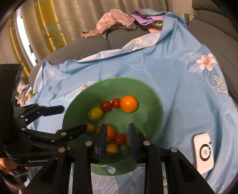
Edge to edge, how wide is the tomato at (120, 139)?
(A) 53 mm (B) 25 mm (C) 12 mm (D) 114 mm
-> (B) 25 mm
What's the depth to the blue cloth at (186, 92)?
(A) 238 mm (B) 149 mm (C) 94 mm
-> (A) 238 mm
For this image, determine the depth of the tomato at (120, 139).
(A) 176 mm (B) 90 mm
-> (A) 176 mm
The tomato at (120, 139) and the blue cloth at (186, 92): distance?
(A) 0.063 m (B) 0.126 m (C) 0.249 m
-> (C) 0.249 m
